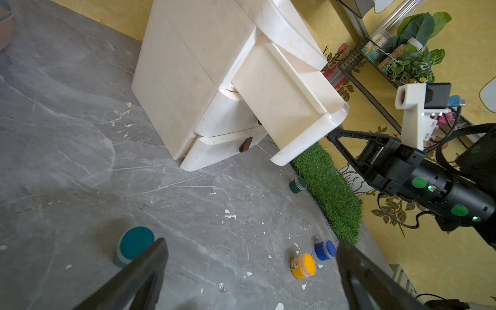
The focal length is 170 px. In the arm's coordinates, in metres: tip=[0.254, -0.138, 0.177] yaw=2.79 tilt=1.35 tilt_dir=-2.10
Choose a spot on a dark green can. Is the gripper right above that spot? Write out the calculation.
Dark green can: at (297, 184)
Going straight down, the gripper lands at: (152, 299)
Offset right in the image ≈ 0.267 m
Offset up in the image ≈ 0.244 m
Image right, in the arm's axes = (cos(yaw), sin(yaw)) = (cos(2.79), sin(2.79)) = (-0.939, 0.344)
Image up, in the arm's axes = (-sin(yaw), cos(yaw)) = (-0.344, -0.939)
Move = offset right × image right + offset up × image up = 0.267 × (-0.939, 0.344) + 0.244 × (-0.344, -0.939) = (-0.335, -0.137) m
Goal = tip + move = (0.254, -0.138) + (-0.335, -0.137) = (-0.081, -0.275) m
Length of the move = √((-0.335)² + (-0.137)²) = 0.362 m
Lined up (within 0.02 m)? 0.362 ≥ 0.02, so no
